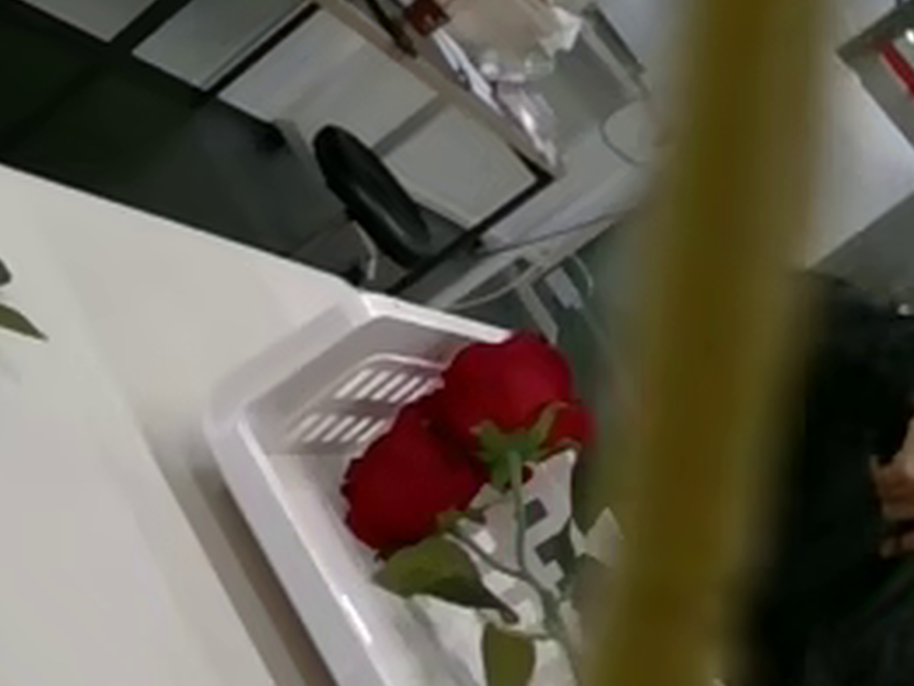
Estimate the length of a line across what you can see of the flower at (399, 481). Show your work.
Physical span: about 7.0 cm
Edge pixels: (349, 515), (454, 445)
Span in the image = sqrt((454 - 349)^2 + (515 - 445)^2) = 126 px
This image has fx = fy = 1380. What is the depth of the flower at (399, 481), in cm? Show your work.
Depth = focal length * physical span / span in the image = 1380 * 7.0 / 126 = 76.7 cm
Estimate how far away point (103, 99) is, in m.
3.195
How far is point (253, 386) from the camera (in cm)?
66.3
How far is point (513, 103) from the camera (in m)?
3.136
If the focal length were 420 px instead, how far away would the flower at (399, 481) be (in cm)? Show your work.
Depth = focal length * physical span / span in the image = 420 * 7.0 / 126 = 23.3 cm
